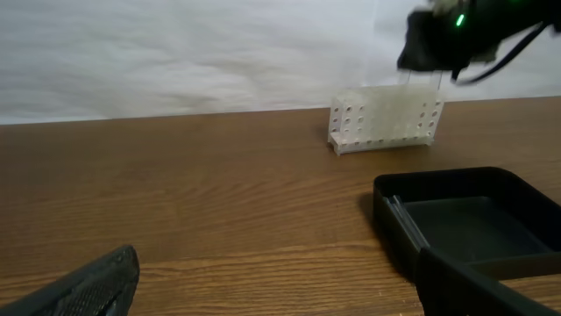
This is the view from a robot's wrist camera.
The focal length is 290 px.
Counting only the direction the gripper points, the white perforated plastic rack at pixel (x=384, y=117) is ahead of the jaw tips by 38.5 centimeters.
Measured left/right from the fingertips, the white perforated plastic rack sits 15.5 centimeters to the right.
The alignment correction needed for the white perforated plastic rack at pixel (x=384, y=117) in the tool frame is 15.5 centimeters to the right and 7.2 centimeters down.
